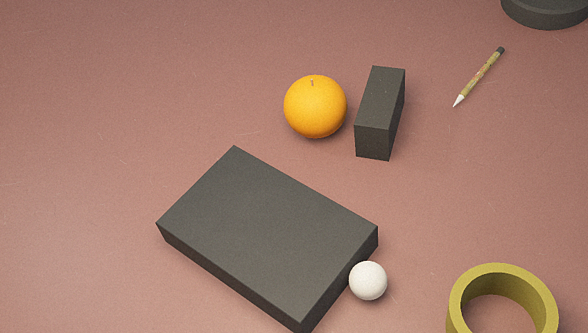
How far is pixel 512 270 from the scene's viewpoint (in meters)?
0.589

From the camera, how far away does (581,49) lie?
82.3 cm

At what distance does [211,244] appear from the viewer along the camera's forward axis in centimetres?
65.6

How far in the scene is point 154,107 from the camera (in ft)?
2.811

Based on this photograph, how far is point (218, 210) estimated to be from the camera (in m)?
0.682

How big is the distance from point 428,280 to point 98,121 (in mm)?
497

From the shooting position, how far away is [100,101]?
0.877 m

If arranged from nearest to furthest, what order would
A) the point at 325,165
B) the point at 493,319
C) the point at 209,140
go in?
the point at 493,319, the point at 325,165, the point at 209,140

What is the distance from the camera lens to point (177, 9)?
988 millimetres

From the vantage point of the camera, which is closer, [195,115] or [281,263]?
[281,263]

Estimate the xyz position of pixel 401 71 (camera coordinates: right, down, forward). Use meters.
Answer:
(0.132, -0.116, 0.754)

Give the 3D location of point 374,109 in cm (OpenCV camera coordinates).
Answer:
(9.5, -6.7, 72.1)

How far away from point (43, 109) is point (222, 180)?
343 millimetres

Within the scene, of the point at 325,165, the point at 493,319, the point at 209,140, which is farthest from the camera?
the point at 209,140

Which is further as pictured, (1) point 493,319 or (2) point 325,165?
(2) point 325,165

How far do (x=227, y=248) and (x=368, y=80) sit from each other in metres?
0.271

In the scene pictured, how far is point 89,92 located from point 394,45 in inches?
17.57

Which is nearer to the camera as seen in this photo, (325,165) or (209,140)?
(325,165)

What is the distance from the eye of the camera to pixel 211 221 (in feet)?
2.211

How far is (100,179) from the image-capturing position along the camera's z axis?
2.584ft

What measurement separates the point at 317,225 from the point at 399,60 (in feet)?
1.032

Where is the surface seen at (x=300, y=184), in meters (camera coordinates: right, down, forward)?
(0.007, 0.021, 0.690)

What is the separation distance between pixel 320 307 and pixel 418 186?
0.650 feet
